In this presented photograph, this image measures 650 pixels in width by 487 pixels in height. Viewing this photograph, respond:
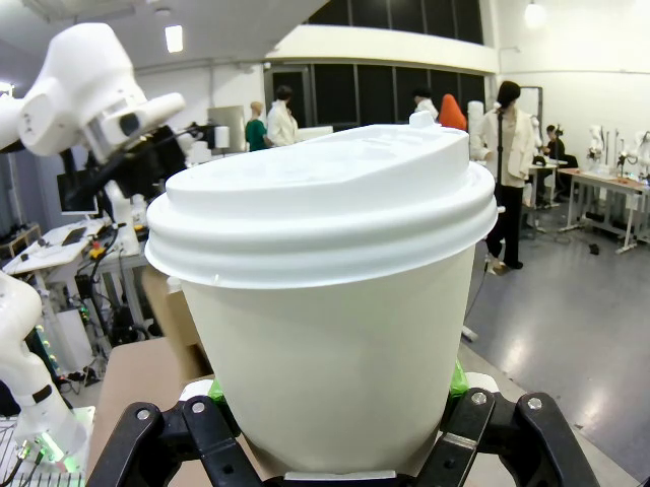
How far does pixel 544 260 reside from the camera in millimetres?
3416

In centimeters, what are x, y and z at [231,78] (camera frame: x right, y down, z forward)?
(-160.7, -299.7, 573.0)

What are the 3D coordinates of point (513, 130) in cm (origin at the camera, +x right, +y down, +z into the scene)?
(148.1, -97.0, 254.8)

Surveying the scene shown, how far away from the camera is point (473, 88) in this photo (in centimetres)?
657.2

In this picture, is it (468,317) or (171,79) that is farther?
(171,79)

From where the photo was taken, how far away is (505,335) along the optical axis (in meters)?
2.296

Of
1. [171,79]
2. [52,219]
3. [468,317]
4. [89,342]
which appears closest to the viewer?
[89,342]

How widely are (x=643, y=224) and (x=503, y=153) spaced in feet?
9.502

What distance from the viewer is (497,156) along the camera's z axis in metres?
2.664

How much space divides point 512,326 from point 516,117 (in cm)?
161.7

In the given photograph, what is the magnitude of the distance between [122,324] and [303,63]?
5362 millimetres

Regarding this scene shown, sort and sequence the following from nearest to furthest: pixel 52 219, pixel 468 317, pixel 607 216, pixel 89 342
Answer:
1. pixel 89 342
2. pixel 468 317
3. pixel 607 216
4. pixel 52 219

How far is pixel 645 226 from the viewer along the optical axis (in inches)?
138.68

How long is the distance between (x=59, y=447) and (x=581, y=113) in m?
6.923

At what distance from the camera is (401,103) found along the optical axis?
20.754 feet

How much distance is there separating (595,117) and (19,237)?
8095 mm

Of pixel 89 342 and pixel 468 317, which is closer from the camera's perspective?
pixel 89 342

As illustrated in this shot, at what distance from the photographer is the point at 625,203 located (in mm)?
3734

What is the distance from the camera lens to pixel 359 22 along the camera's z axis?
18.513 ft

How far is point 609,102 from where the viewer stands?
413.6cm

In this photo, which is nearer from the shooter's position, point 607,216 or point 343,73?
point 607,216

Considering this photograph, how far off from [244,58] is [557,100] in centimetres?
546.5

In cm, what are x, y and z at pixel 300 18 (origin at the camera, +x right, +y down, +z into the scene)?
(-29.1, -275.7, 374.1)
